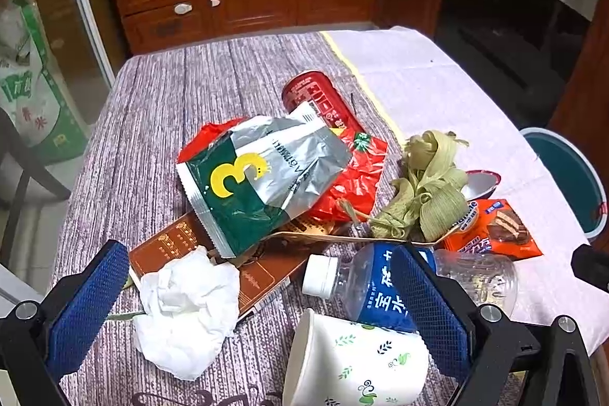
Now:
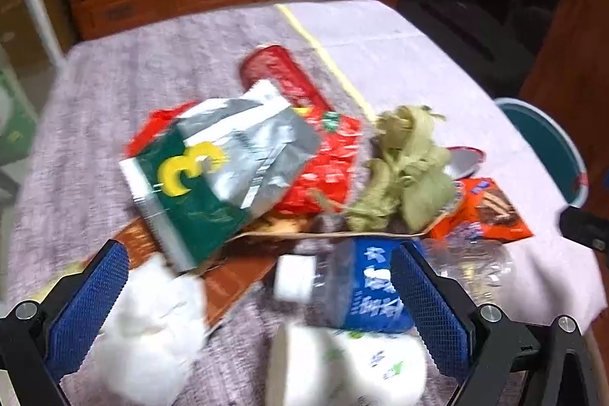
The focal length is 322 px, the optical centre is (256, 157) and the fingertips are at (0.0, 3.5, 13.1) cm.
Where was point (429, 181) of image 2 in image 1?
[444, 197]
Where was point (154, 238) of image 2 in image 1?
[198, 233]
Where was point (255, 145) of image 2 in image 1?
[294, 158]
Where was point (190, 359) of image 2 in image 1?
[222, 336]
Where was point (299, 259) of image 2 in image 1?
[325, 259]
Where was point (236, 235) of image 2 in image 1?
[272, 233]
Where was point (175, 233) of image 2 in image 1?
[218, 229]
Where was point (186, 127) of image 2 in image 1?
[234, 139]
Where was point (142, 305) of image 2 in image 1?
[183, 286]
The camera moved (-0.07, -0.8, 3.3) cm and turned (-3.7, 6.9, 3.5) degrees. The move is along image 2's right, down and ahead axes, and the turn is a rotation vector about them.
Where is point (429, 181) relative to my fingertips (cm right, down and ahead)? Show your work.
In image 1: (444, 197)
Lens distortion: too large to triangulate
Estimated depth ≈ 19.5 cm
Right of the camera ≈ 11.8 cm
Down from the camera ≈ 1.6 cm
Offset = (right, down, depth) - fingertips = (11.8, 1.6, 19.5) - (0.0, 3.5, 13.1) = (11.8, -1.9, 6.4) cm
Between the fingers? no
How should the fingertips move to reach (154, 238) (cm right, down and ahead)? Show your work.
In image 1: (198, 233)
Lens distortion: too large to triangulate
Estimated depth ≈ 22.1 cm
Right of the camera ≈ -7.5 cm
Down from the camera ≈ 5.9 cm
Offset = (right, down, depth) - fingertips = (-7.5, 5.9, 22.1) - (0.0, 3.5, 13.1) = (-7.5, 2.4, 9.0) cm
Between the fingers? no
